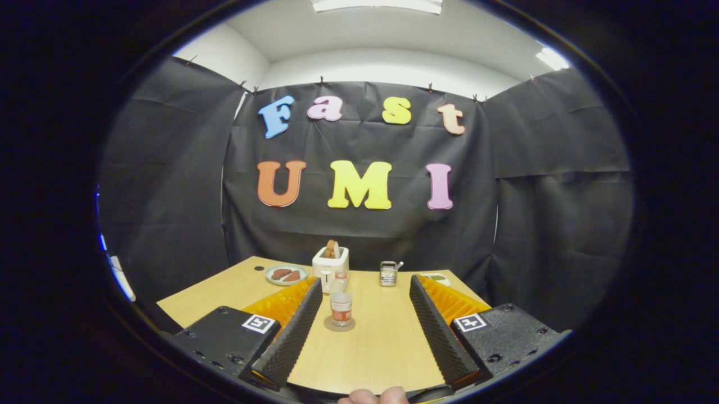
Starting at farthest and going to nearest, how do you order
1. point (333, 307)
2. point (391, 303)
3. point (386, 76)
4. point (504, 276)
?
point (386, 76) → point (504, 276) → point (391, 303) → point (333, 307)

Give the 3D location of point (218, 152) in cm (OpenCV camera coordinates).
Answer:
(-103.4, -46.1, 93.6)

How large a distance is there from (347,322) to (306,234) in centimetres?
65.3

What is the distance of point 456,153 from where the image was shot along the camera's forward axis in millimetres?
976

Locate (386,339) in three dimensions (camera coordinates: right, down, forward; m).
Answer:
(0.060, 0.422, 0.391)

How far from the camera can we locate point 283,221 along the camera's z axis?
39.99 inches

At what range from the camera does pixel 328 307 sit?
547 millimetres

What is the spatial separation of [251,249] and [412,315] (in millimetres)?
1068

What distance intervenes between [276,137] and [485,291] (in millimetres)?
1861

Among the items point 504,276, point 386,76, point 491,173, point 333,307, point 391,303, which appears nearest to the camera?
point 333,307

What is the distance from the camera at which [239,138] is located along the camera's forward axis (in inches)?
40.69

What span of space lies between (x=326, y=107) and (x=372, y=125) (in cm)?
36.8

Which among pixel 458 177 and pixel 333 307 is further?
pixel 458 177

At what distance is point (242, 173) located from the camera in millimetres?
1033

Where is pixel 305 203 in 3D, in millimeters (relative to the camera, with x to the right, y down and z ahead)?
(-340, -33, 1017)

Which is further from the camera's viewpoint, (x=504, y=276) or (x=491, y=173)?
(x=491, y=173)

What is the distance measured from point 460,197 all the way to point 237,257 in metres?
1.541

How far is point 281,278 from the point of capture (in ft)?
2.332

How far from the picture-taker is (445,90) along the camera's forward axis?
1059mm

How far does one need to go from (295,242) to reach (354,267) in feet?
1.243

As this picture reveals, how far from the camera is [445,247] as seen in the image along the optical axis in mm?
970

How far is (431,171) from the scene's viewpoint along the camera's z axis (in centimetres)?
99.0

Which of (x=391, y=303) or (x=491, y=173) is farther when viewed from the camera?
(x=491, y=173)
